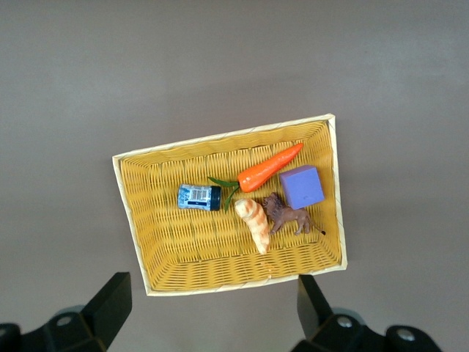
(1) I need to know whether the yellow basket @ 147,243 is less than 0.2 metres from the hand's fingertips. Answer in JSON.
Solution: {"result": false}
